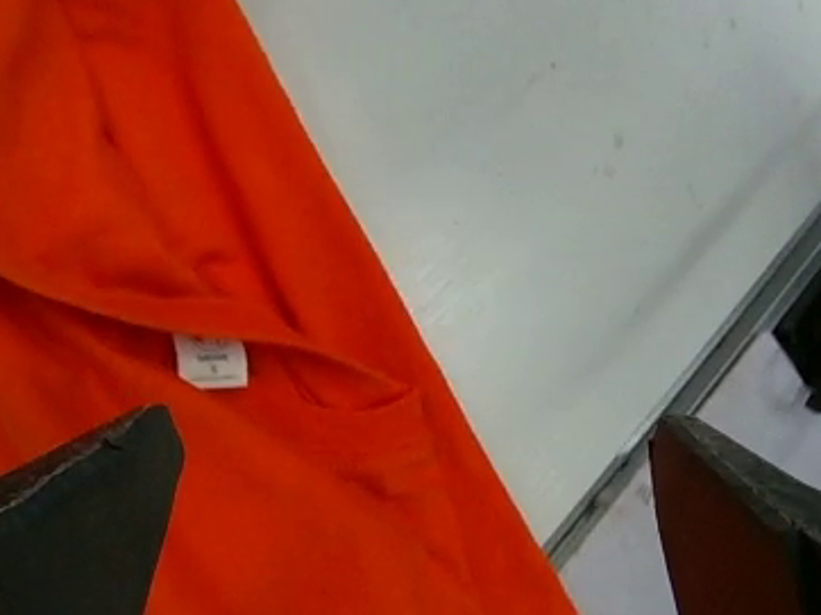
left or right from the jaws to the orange-red fabric at (46, 91) = left
approach-axis distance from the jaw tips to the orange-red fabric at (46, 91) = 166 mm
